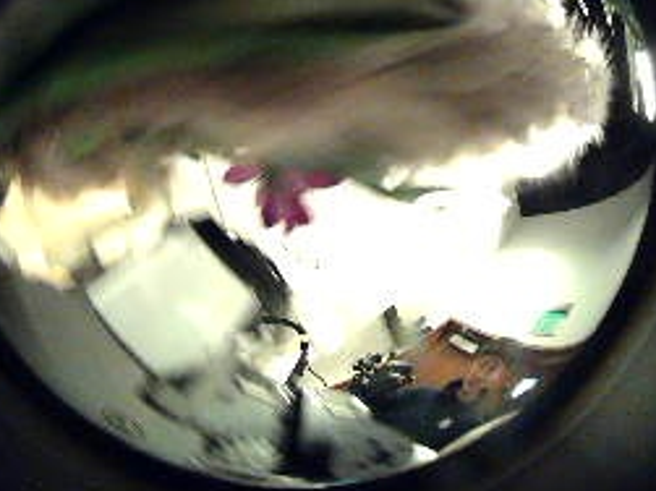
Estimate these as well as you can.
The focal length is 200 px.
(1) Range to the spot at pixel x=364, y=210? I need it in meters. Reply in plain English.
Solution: From the viewpoint of this photo, the spot at pixel x=364, y=210 is 1.25m away.
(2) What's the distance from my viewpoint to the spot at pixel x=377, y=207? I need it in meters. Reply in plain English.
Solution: The estimated depth of the spot at pixel x=377, y=207 from the camera is 1.26m.
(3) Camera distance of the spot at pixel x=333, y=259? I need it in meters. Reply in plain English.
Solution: The distance between the lens and the spot at pixel x=333, y=259 is 1.30m.
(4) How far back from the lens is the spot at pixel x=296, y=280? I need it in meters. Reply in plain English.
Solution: The scene depth at the spot at pixel x=296, y=280 is 1.29m.
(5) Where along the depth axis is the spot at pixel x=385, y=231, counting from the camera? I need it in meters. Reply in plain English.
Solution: From the viewpoint of this photo, the spot at pixel x=385, y=231 is 1.30m away.
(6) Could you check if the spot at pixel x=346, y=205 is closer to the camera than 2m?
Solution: Yes.
